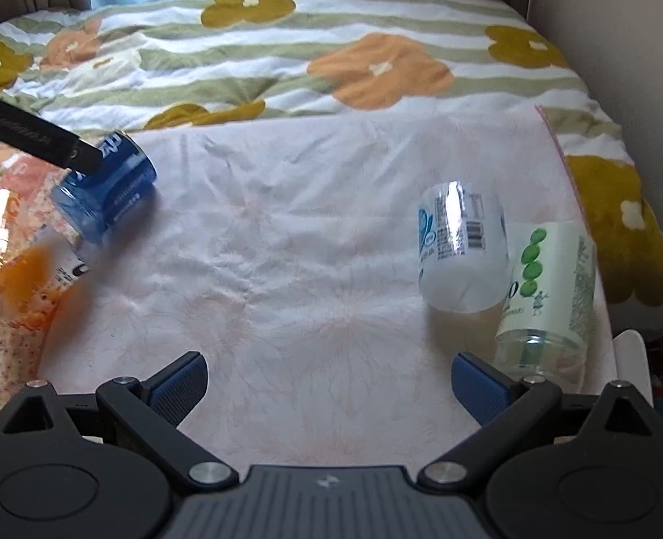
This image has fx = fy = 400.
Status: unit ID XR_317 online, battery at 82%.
How much further from the lens than the blue-and-white label near (463,249) is the pink floral sheet near (300,265) (centimeters)? Just the number.
=> 6.6
How much farther away does the striped flower quilt near (267,55) sit than point (308,107) (centimeters)? Just the number.
=> 10.8
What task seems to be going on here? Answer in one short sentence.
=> The gripper seems to be sorting or picking up empty drink containers.
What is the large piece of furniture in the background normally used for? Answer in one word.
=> Sleeping
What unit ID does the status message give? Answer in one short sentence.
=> The unit ID is XR_317.
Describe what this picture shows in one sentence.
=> A black gripper is held over a pale pink cloth with containers on it, in front of a bed with a striped, flowery cover.
